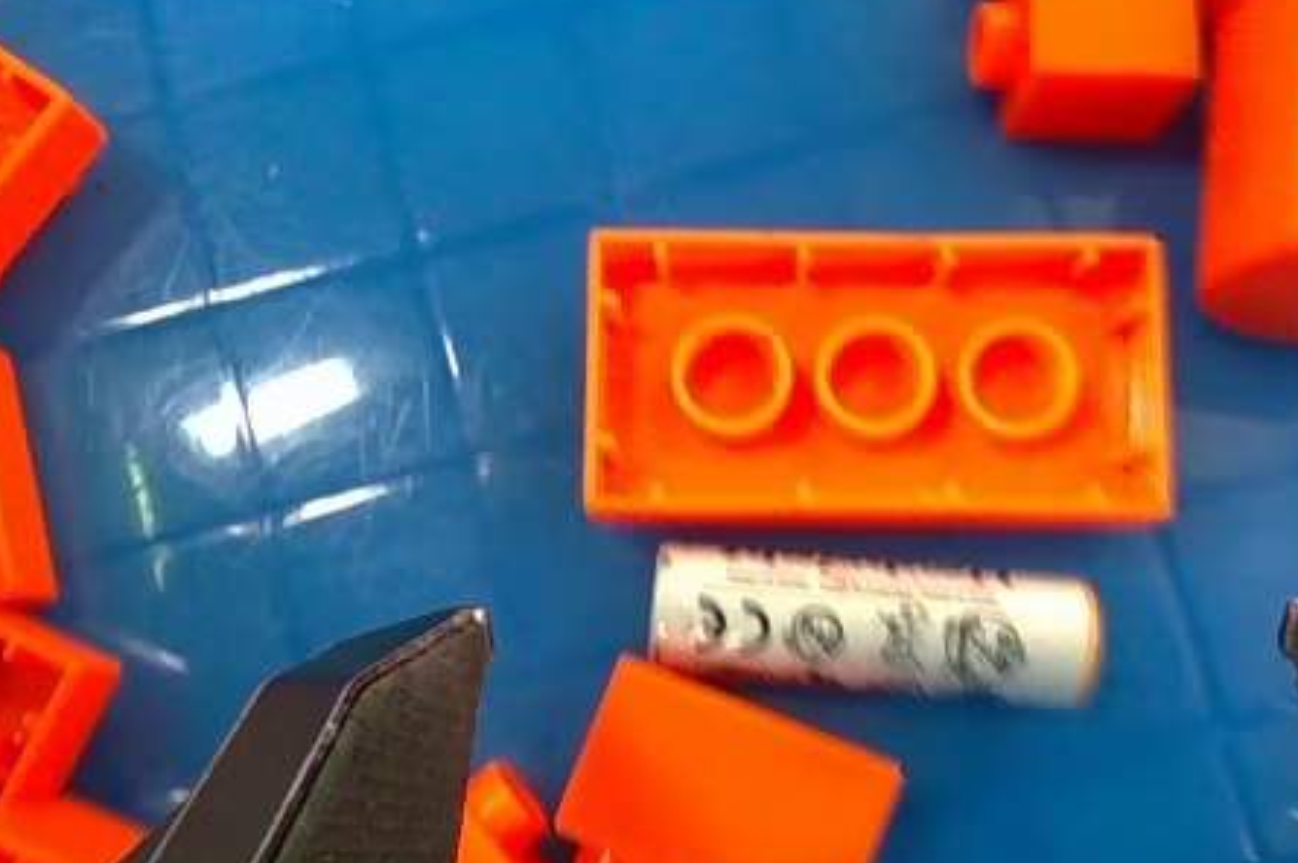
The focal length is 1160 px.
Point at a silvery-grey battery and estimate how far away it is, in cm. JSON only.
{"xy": [873, 625], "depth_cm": 12.1}
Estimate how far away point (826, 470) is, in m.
0.126
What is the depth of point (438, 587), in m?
0.133
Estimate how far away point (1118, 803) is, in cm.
12.8
